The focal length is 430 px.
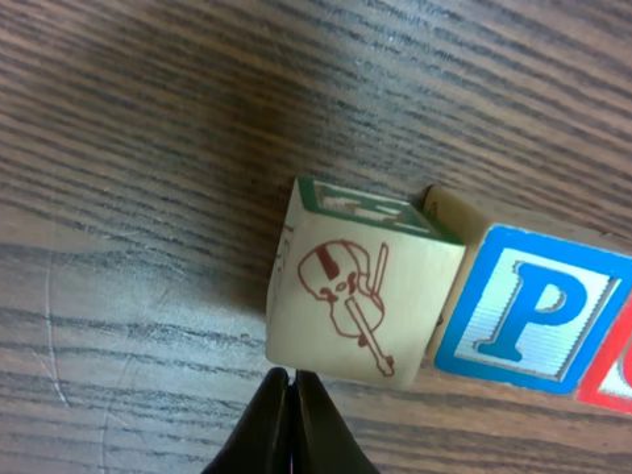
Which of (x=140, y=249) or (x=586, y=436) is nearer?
(x=140, y=249)

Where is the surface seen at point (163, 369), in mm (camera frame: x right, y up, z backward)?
(-41, -36, -112)

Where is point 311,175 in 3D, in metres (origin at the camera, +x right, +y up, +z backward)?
(-0.001, 0.014, -0.098)

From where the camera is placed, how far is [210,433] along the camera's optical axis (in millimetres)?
121

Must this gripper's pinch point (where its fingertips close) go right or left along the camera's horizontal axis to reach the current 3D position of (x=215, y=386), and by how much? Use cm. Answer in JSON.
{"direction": "left", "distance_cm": 2.2}

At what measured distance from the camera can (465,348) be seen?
81 mm

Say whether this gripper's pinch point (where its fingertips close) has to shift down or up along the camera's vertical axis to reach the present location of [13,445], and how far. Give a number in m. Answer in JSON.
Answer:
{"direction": "down", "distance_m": 0.026}

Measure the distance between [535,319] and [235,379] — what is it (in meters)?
0.075

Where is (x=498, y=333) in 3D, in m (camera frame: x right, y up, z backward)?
(0.033, -0.018, -0.080)

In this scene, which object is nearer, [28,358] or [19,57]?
[19,57]

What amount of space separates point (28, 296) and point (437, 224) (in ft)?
0.326

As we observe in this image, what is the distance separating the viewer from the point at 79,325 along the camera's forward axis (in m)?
0.106

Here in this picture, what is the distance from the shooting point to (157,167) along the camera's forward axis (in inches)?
3.74

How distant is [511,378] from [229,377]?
2.72 inches

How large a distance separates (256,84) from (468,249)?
0.055 meters

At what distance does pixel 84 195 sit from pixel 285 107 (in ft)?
0.165

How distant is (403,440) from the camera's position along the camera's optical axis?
0.126 metres

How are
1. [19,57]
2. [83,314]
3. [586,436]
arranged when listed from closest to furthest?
1. [19,57]
2. [83,314]
3. [586,436]

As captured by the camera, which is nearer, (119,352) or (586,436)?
(119,352)

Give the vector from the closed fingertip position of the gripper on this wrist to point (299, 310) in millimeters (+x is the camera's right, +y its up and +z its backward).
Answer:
(3, 21, 18)

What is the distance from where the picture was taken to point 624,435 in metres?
0.131

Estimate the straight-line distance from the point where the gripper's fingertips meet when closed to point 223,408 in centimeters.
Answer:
3.3

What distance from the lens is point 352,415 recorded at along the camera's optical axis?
122mm

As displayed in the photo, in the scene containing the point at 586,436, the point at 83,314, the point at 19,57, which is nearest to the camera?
the point at 19,57

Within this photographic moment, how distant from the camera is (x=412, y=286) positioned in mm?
76

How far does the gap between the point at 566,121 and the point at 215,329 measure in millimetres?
97

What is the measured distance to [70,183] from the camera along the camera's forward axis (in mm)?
94
